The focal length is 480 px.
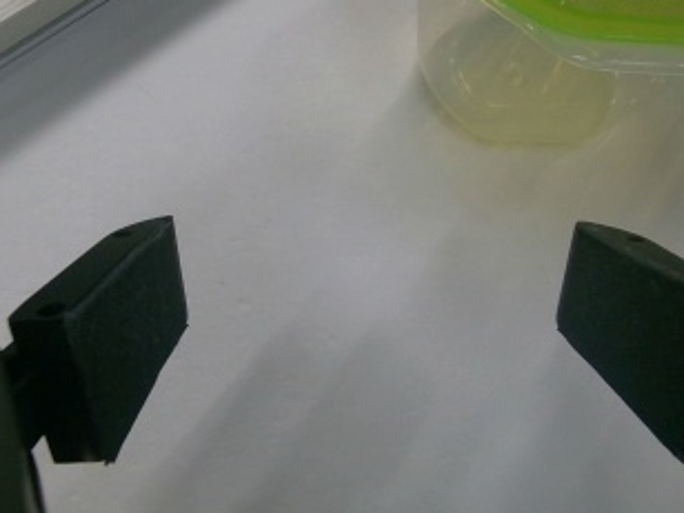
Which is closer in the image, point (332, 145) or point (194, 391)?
point (194, 391)

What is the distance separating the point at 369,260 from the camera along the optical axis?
0.15 metres

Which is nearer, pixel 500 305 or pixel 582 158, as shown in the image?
pixel 500 305

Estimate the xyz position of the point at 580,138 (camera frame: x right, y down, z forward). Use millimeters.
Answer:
(82, -41, 166)

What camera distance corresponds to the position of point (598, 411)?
12.4 cm

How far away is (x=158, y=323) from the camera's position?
8.9 cm

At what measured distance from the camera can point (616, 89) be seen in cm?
17.6

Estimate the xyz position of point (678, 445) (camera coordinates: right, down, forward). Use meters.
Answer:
(0.053, 0.030, 0.075)

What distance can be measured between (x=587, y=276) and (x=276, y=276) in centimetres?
8.4

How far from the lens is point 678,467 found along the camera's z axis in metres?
0.12

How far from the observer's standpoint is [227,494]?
11.6 centimetres

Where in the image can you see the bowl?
(556,67)

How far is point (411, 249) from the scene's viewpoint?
14.8 centimetres

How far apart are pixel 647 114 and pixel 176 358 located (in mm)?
177

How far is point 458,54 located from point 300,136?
0.07 meters

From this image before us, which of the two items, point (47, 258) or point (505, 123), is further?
point (505, 123)

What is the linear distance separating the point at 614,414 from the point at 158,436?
0.12m

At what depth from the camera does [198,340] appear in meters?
0.14
